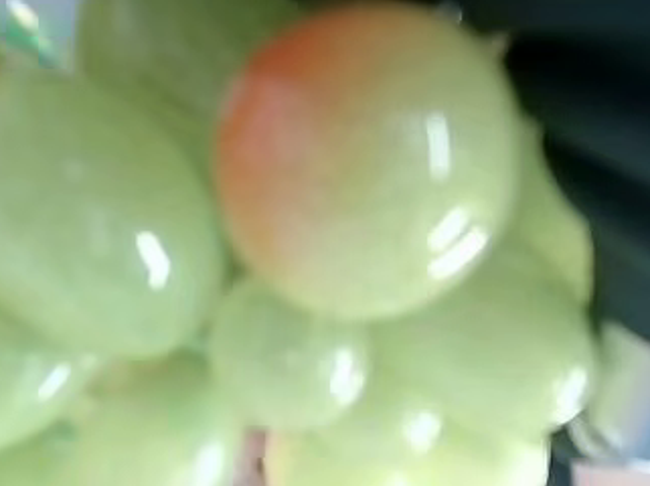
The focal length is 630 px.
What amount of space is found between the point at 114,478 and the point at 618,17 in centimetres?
7.3

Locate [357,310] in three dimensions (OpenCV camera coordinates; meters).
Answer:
(0.003, 0.007, 0.063)

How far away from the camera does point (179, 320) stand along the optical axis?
6.7cm

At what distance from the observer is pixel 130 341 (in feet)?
0.221

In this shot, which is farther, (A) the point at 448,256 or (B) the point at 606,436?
(B) the point at 606,436

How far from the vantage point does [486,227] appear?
0.061 meters

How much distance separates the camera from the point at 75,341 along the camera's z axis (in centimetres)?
6.8

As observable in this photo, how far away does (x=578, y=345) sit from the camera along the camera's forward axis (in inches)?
2.88

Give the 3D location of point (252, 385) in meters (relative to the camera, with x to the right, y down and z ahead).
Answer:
(-0.008, 0.016, 0.070)

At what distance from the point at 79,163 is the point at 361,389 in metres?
0.039

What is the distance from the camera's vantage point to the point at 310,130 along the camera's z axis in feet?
0.196

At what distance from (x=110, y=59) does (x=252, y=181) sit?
24 millimetres

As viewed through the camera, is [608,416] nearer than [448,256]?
No

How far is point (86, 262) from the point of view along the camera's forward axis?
64 millimetres

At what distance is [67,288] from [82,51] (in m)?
0.028

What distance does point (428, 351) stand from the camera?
0.244ft

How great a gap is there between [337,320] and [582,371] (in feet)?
0.102

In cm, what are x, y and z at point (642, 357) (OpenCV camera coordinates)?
(3.8, 1.4, 7.3)

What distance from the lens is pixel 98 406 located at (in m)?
0.082

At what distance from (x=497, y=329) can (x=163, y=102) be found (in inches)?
1.75
